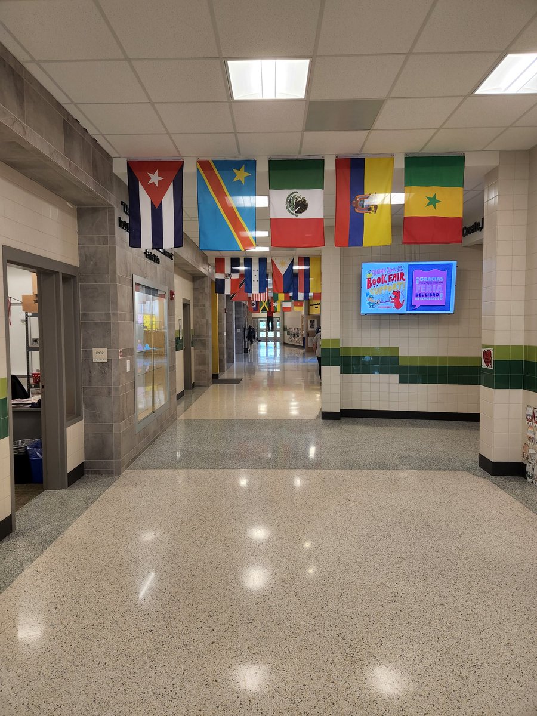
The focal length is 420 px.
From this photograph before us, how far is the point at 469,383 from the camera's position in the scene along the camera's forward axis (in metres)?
7.55

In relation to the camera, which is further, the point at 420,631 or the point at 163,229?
the point at 163,229

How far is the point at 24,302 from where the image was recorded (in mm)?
6797

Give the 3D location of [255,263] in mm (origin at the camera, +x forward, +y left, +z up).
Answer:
(10195, 323, 2278)

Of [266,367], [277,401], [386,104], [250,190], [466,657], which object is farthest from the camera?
[266,367]

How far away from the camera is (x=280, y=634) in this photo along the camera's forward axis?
2322 mm

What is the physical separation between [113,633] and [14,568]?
45.3 inches

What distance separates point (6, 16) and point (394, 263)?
6.06 meters

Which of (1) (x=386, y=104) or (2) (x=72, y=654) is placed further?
(1) (x=386, y=104)

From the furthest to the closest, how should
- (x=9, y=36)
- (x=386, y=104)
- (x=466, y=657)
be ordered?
(x=386, y=104) > (x=9, y=36) > (x=466, y=657)

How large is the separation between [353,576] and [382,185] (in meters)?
3.66

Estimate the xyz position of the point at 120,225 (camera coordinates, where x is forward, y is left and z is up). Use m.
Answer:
(4.80, 1.68, 1.51)

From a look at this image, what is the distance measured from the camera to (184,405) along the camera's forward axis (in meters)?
9.17

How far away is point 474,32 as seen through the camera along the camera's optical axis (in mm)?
2752

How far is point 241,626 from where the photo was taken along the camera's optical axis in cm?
239

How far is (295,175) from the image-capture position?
449cm

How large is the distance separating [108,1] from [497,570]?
4.40 meters

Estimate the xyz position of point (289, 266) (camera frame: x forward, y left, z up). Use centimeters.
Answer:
(1007, -50, 218)

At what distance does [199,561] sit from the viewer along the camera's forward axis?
3047mm

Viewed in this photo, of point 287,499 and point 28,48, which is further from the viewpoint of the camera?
point 287,499

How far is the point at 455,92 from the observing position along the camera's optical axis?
3418mm

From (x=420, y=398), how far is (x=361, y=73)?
227 inches

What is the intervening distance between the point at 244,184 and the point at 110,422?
302cm
